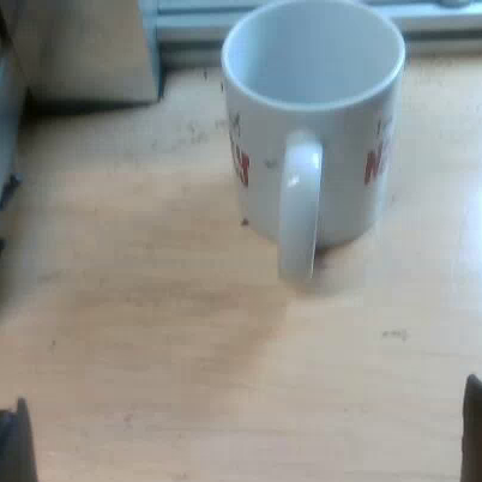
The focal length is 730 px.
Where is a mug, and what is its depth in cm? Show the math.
Position in the image: (313, 66)
Edge pixels: (230, 140), (391, 140)
Apparent size = 391 − 230 = 161 px
Real size ≈ 7.4 cm
Distance from the camera = focal length × real size / apparent size = 730 × 7.4 / 161 = 33.6 cm
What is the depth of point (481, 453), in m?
0.103
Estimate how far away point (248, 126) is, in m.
0.321
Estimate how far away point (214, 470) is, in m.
0.307
